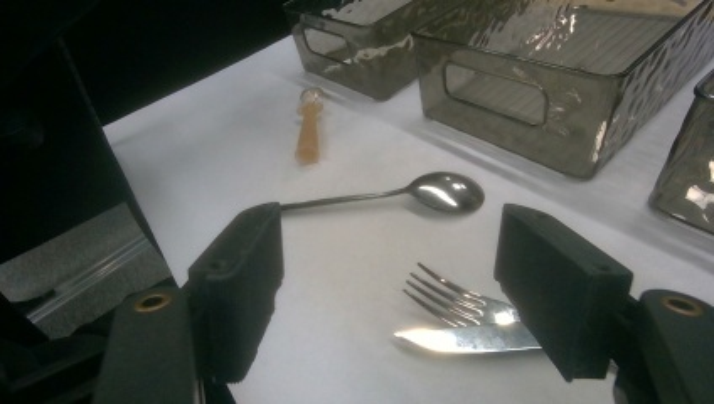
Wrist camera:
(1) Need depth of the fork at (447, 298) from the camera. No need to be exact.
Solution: It's about 0.21 m away.
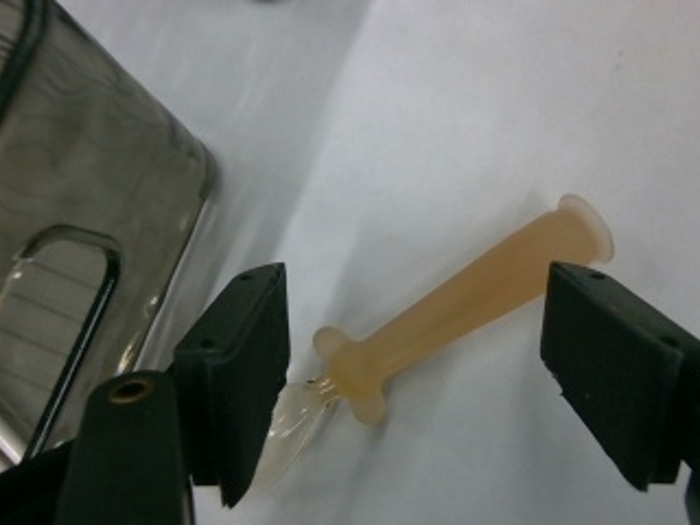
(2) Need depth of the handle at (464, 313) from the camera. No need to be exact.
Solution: It's about 0.12 m away.
